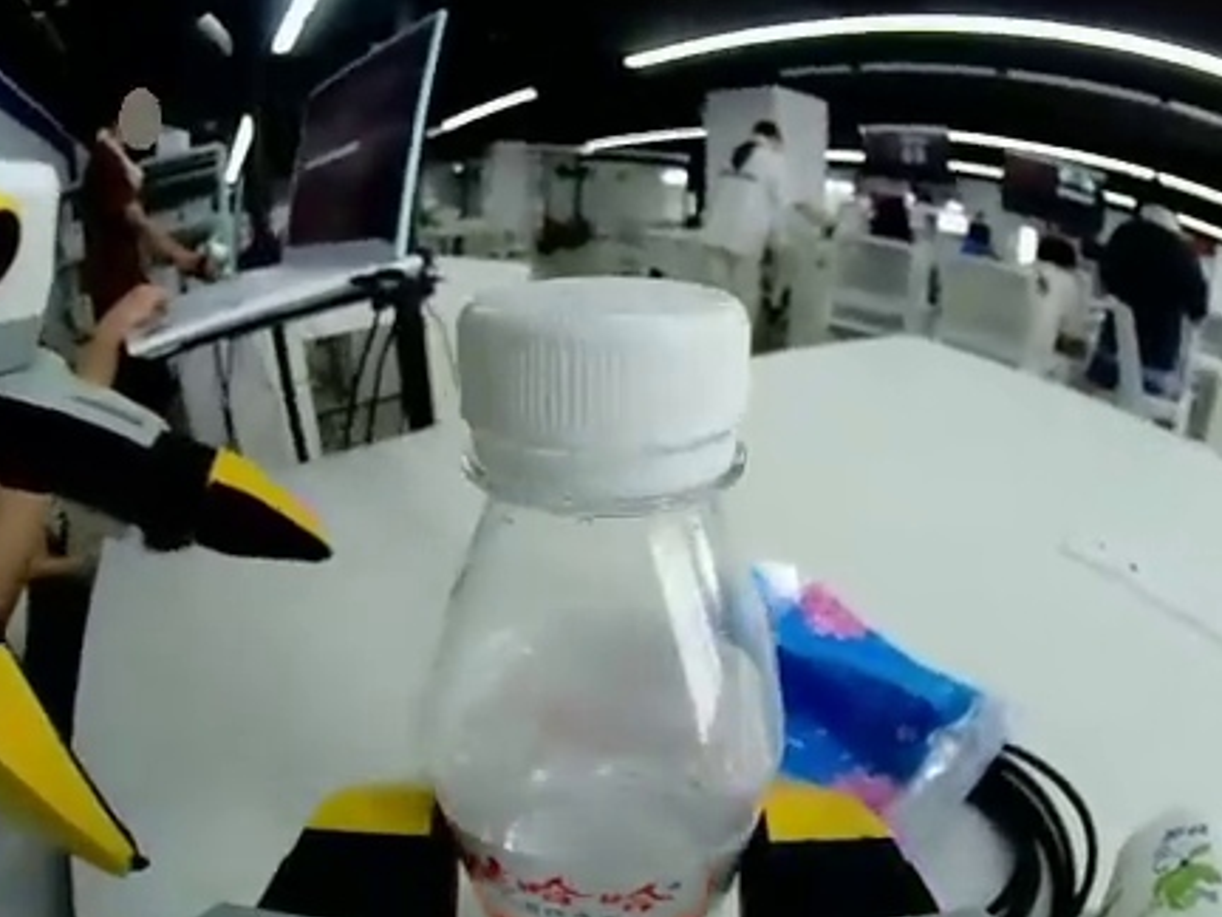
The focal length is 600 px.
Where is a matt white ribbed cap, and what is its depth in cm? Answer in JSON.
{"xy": [601, 383], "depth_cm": 5.4}
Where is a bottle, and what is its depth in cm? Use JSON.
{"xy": [601, 708], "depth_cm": 6.6}
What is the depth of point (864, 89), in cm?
414.8
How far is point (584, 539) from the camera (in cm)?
6.3
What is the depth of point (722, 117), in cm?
453.6
